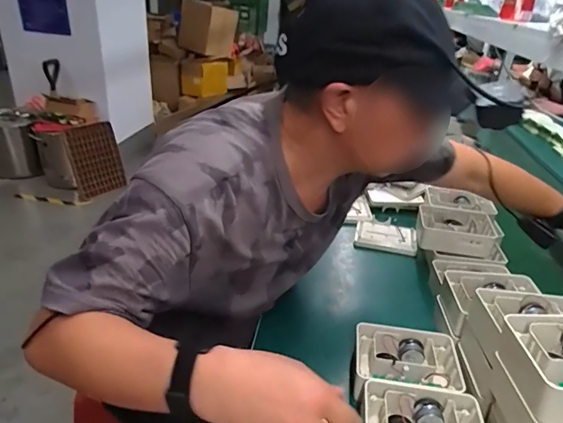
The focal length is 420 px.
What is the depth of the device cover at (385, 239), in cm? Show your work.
Edge pixels: (355, 232), (417, 243)
True size ≈ 14.2 cm
Apparent size = √((417 − 355)² + (243 − 232)²) = 63 px
Depth = focal length × true size ÷ apparent size = 420 × 14.2 ÷ 63 = 94.7 cm
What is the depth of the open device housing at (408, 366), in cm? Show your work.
Edge pixels: (350, 369), (461, 369)
True size ≈ 15.8 cm
Apparent size = 461 − 350 = 111 px
Depth = focal length × true size ÷ apparent size = 420 × 15.8 ÷ 111 = 59.8 cm
